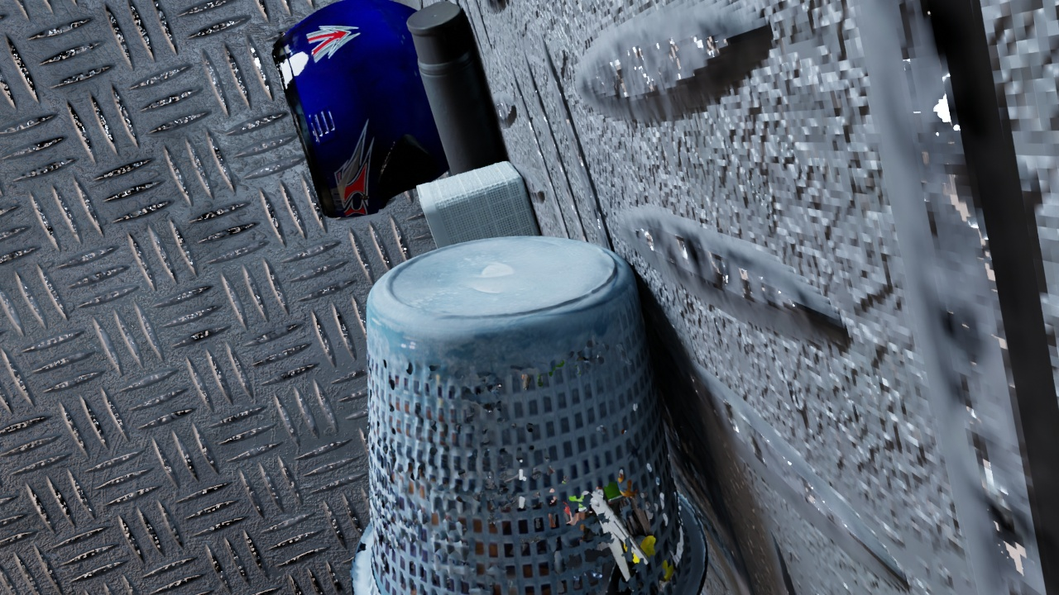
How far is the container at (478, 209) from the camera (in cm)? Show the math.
Edge pixels: (428, 224), (528, 195)
True size across the view ≈ 11.6 cm
Size in pixels = √((528 − 428)² + (224 − 195)²) = 104 px
Focal length ≈ 760 px
Depth = focal length × true size ÷ size in pixels = 760 × 11.6 ÷ 104 = 84.8 cm
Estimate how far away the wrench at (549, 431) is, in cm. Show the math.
Edge pixels: (541, 371), (549, 506)
True size across the view ≈ 16.8 cm
Size in pixels = √((549 − 541)² + (506 − 371)²) = 135 px
Depth = focal length × true size ÷ size in pixels = 760 × 16.8 ÷ 135 = 94.6 cm
